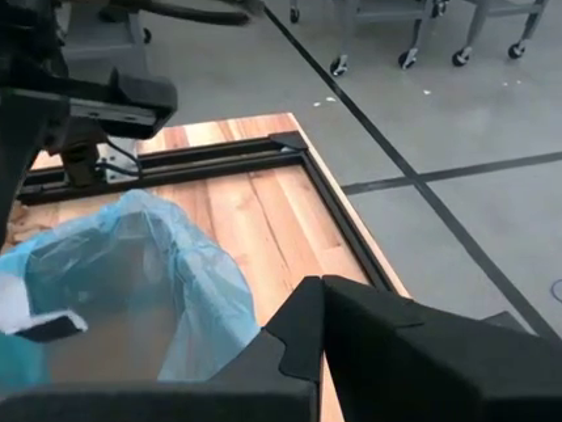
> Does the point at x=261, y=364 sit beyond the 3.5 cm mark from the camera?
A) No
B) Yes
B
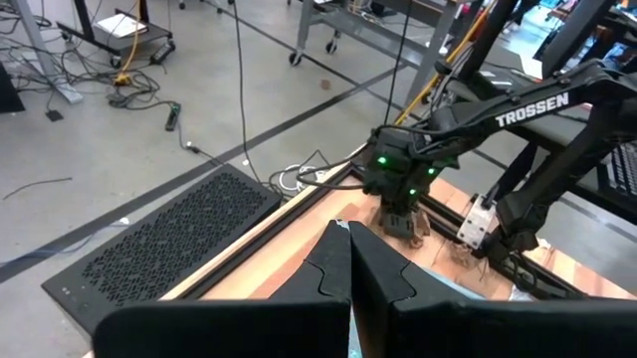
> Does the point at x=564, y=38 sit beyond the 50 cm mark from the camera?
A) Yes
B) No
A
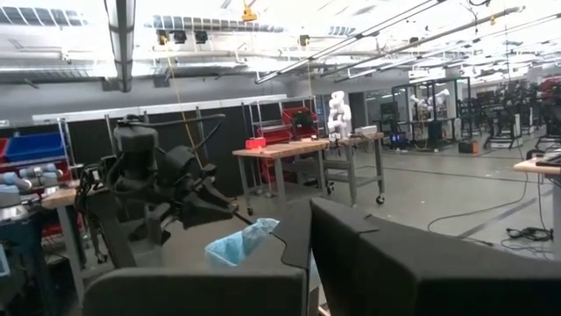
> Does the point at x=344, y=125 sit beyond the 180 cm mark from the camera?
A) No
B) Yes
B
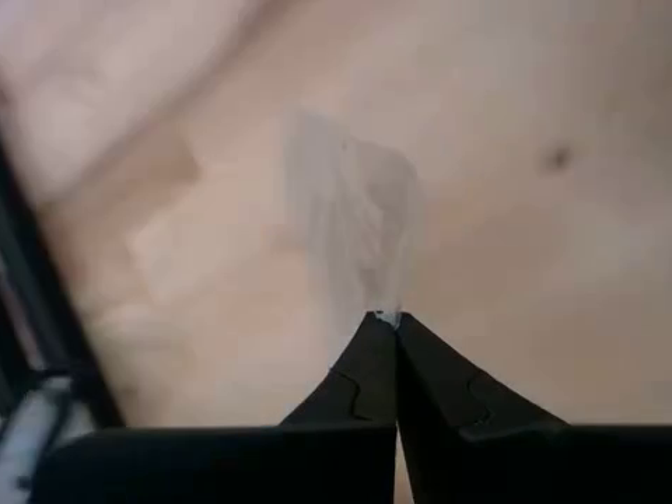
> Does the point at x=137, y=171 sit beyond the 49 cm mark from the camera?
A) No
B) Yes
A
